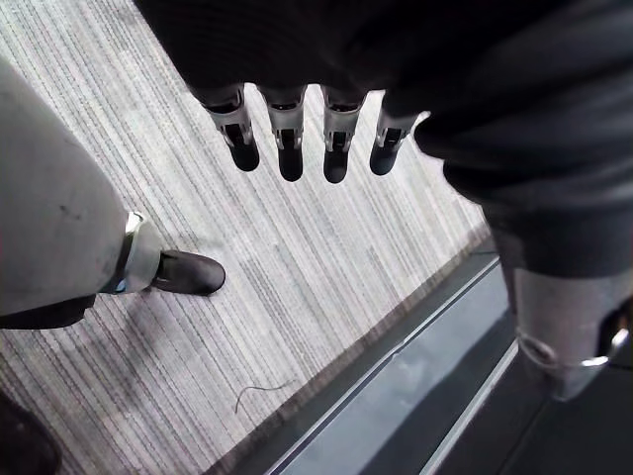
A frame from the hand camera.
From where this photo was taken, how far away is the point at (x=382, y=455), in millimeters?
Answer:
486
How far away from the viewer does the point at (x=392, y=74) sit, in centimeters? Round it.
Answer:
6
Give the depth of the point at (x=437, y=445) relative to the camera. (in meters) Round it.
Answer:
0.53
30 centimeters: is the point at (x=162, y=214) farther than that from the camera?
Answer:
Yes
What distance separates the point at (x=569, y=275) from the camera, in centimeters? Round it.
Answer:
7
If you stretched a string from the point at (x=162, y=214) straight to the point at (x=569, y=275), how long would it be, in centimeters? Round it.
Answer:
55
